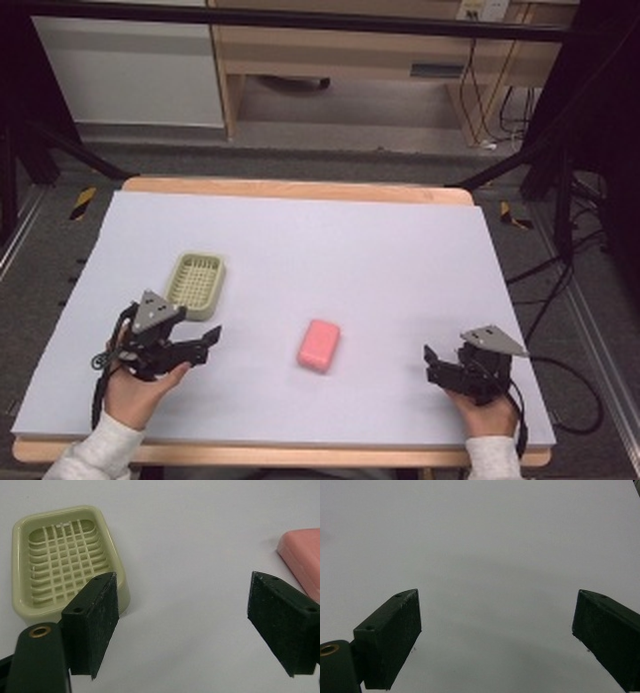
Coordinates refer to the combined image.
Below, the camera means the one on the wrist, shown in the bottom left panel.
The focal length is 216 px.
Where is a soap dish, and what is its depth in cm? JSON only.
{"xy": [67, 561], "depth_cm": 20.6}
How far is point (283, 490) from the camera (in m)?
0.33
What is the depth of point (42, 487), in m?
0.30
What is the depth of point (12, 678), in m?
0.05
